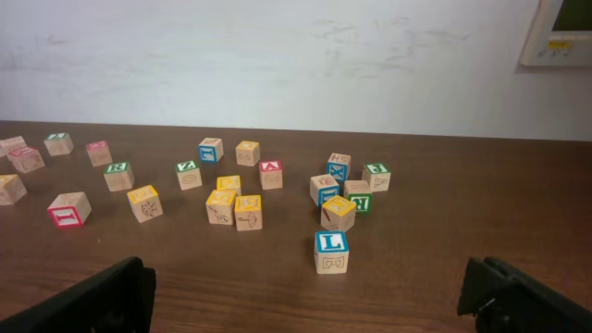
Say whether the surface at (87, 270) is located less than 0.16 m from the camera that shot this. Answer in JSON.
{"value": false}
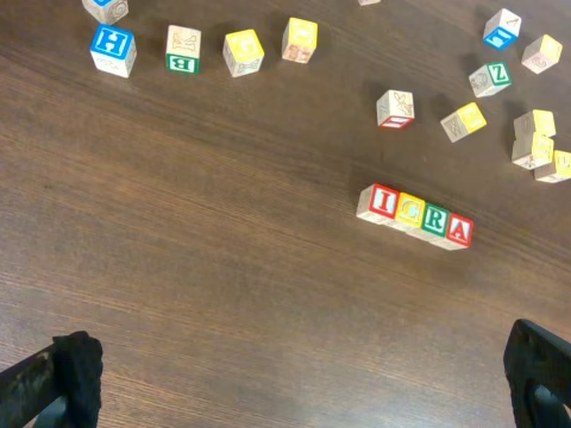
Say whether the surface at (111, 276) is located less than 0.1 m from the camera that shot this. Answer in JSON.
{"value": false}
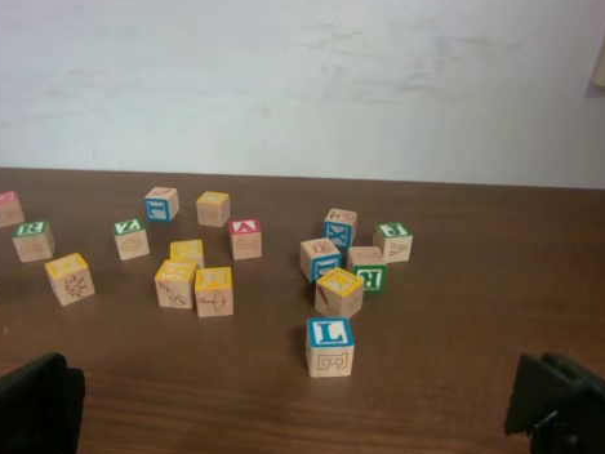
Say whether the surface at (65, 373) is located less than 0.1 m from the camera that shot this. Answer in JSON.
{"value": true}
